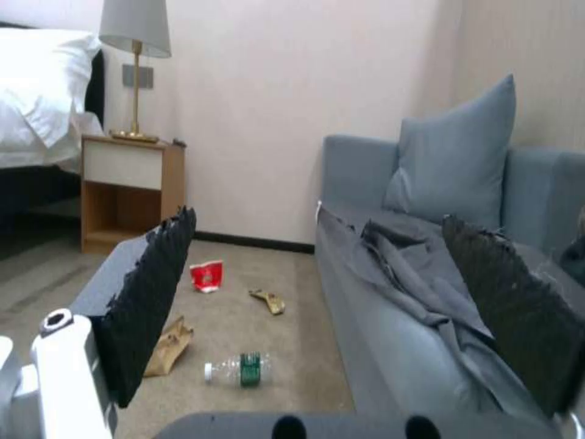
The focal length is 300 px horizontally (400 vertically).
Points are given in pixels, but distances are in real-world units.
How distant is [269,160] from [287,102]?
0.287 m

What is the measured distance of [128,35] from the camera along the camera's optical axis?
137.4cm

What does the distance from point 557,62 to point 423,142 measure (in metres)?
0.522

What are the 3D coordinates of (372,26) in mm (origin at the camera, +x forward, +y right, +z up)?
(1778, 472, 870)

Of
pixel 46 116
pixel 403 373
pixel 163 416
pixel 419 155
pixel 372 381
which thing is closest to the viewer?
pixel 403 373

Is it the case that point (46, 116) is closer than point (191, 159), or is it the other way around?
point (46, 116)

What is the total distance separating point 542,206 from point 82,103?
2073 mm

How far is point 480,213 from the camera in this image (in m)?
1.176

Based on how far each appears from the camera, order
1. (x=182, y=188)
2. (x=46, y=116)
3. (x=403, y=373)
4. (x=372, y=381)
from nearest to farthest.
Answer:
(x=403, y=373)
(x=372, y=381)
(x=46, y=116)
(x=182, y=188)

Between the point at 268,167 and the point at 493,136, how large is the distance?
3.853ft

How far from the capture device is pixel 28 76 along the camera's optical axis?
4.650 ft

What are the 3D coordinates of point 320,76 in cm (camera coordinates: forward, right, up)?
(180.6, 16.4, 65.4)

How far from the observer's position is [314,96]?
5.967 feet

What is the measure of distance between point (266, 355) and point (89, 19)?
1764 millimetres

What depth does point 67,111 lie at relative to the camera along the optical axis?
1.226 metres

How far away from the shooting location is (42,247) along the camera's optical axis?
4.769ft

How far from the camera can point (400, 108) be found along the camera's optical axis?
6.046 feet

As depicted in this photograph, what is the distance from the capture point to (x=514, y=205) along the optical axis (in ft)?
3.660

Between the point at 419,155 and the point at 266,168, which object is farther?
the point at 266,168

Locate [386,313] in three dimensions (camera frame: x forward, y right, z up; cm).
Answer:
(55.4, 17.3, -13.1)

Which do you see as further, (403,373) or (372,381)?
(372,381)

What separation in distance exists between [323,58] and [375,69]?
0.325 m

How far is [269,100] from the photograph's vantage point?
181.4cm
